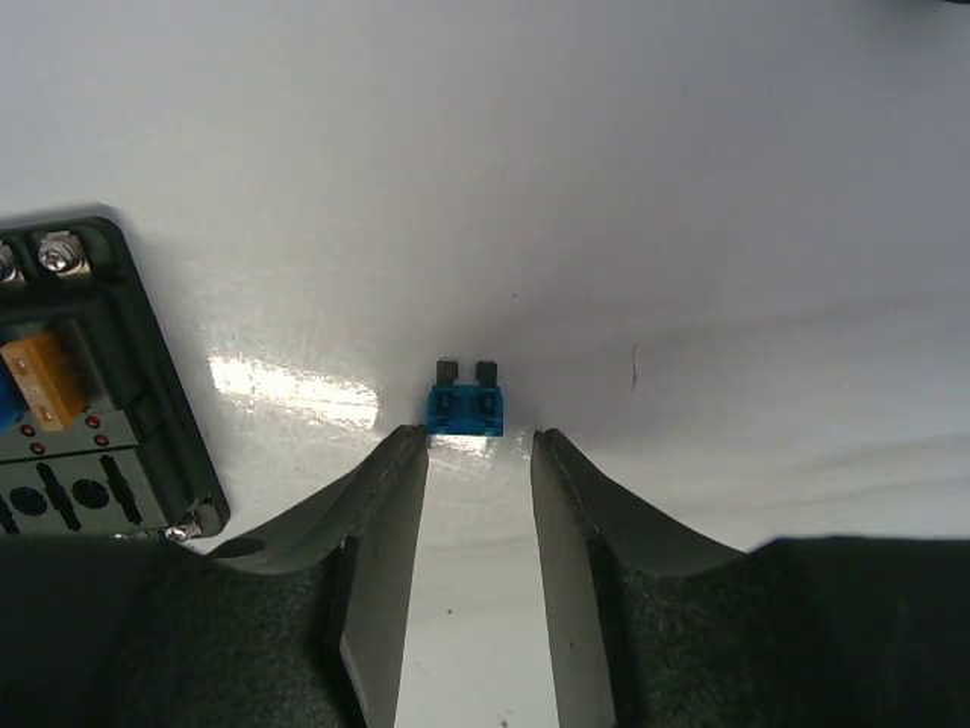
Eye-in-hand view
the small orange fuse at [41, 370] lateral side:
Left
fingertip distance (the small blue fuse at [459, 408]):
0.8 cm
